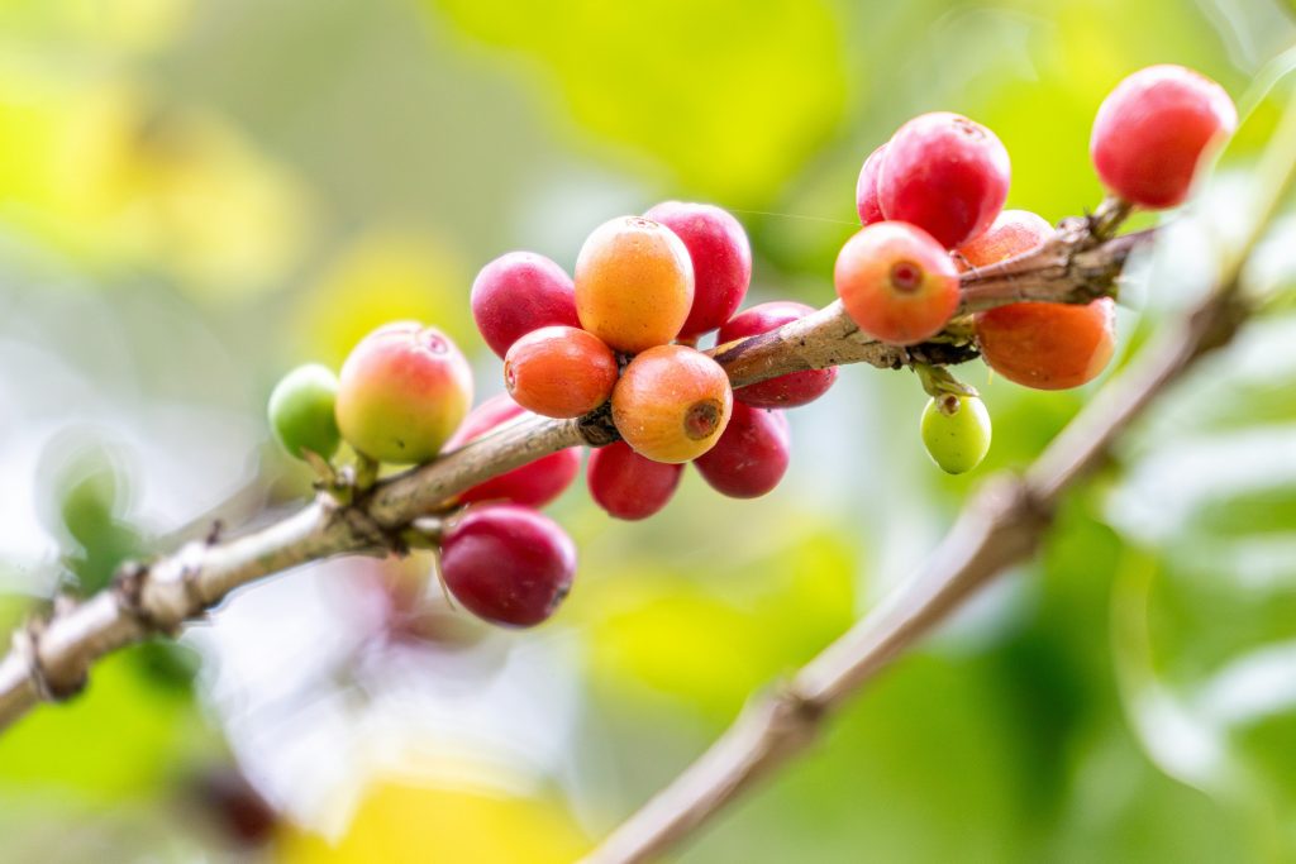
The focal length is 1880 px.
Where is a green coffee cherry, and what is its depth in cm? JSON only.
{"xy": [306, 413], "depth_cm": 21.9}
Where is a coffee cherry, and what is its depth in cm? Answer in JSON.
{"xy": [1158, 133], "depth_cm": 16.6}
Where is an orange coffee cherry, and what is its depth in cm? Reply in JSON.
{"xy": [634, 283], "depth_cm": 17.7}
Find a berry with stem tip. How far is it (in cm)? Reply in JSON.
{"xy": [403, 392], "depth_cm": 20.1}
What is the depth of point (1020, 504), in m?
0.271
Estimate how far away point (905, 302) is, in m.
0.163
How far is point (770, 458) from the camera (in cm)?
19.3
